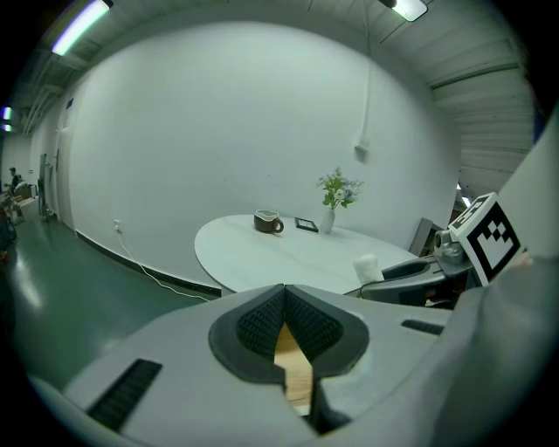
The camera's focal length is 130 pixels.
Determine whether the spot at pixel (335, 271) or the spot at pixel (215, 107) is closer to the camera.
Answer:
It looks like the spot at pixel (335, 271) is nearer.
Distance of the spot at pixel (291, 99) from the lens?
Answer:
Around 60.0 cm.
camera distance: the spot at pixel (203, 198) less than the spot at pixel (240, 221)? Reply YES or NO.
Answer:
NO
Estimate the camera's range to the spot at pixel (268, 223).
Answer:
Around 47.5 cm.
